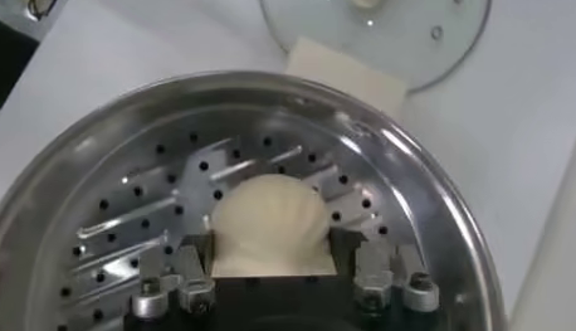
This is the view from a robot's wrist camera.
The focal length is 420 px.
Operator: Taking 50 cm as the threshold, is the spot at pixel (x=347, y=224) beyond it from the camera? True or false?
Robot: False.
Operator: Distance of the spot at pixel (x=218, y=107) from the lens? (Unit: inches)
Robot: 11.6
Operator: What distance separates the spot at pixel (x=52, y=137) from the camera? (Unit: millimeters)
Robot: 420
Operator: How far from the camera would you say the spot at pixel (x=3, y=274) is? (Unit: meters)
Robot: 0.232
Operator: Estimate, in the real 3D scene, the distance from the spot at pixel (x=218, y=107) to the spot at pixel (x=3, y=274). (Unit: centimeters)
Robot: 16.8
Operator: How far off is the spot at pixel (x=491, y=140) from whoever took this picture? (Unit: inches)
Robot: 19.4
